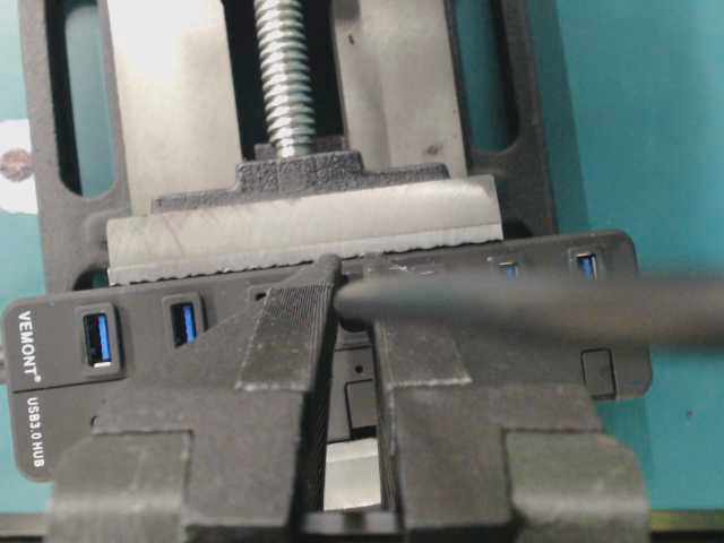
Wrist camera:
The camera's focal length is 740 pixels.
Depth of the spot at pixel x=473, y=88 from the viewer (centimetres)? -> Looks like 23.5 centimetres.
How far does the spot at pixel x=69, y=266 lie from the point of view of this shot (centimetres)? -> It's about 20.6 centimetres away.
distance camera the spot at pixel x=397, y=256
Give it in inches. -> 7.3 inches.
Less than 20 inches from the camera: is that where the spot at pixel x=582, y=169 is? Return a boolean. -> true
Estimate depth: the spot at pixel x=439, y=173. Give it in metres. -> Estimated at 0.184 metres.
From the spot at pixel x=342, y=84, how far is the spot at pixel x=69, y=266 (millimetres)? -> About 91 millimetres apart.
